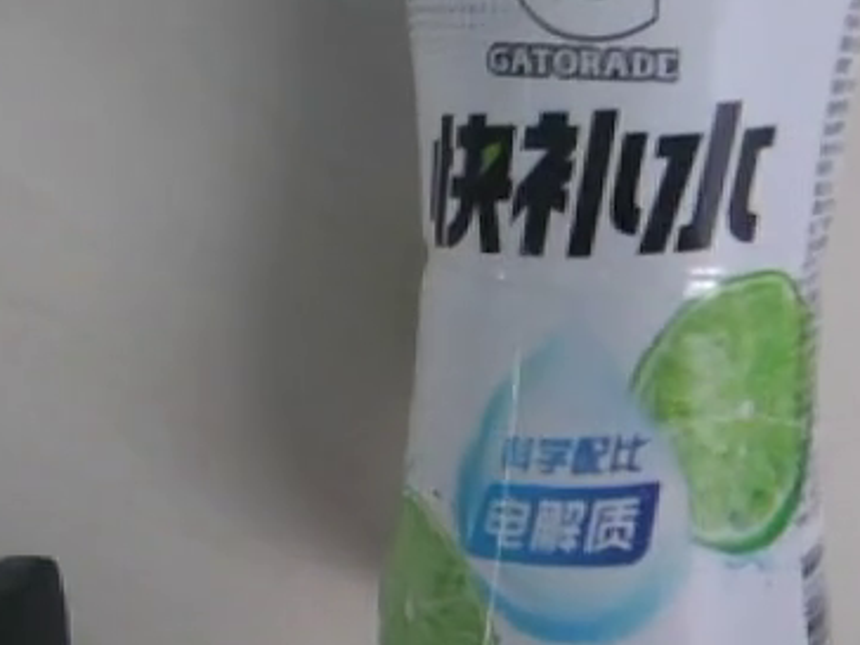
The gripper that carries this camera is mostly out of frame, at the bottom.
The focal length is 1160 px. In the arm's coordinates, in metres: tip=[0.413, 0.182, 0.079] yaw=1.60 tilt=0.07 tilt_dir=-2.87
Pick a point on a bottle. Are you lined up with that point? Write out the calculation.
Bottle: at (629, 343)
Where the gripper would land: (469, 478)
Offset right in the image ≈ 0.020 m
Offset up in the image ≈ 0.020 m
Image right, in the arm's axes = (cos(yaw), sin(yaw)) = (cos(1.60), sin(1.60)) = (-0.029, 1.000)
Image up, in the arm's axes = (-sin(yaw), cos(yaw)) = (-1.000, -0.029)
Move = offset right × image right + offset up × image up = 0.020 × (-0.029, 1.000) + 0.020 × (-1.000, -0.029) = (-0.021, 0.019) m
Target = tip + move = (0.413, 0.182) + (-0.021, 0.019) = (0.392, 0.201) m
Distance to move = √((-0.021)² + 0.019²) = 0.028 m
Lined up (within 0.02 m)? 0.028 ≥ 0.02, so no
